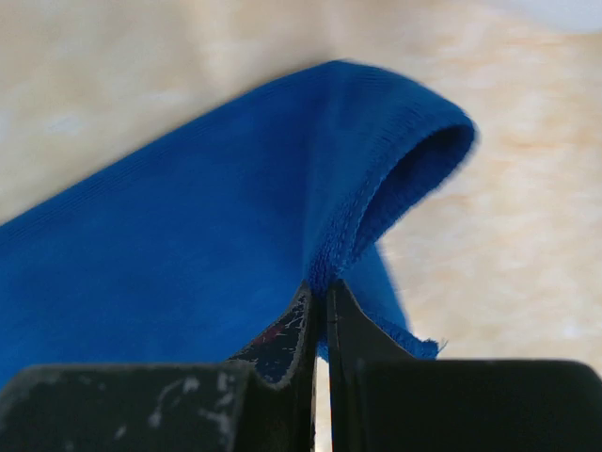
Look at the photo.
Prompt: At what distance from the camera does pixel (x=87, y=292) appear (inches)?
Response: 9.1 in

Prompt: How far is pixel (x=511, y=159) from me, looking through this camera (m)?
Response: 0.229 m

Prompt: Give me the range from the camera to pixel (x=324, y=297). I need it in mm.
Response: 123 mm

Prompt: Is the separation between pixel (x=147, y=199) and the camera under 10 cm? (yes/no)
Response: No

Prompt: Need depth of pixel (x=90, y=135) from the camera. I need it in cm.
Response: 20.8 cm

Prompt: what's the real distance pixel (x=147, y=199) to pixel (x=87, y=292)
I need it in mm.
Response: 63 mm

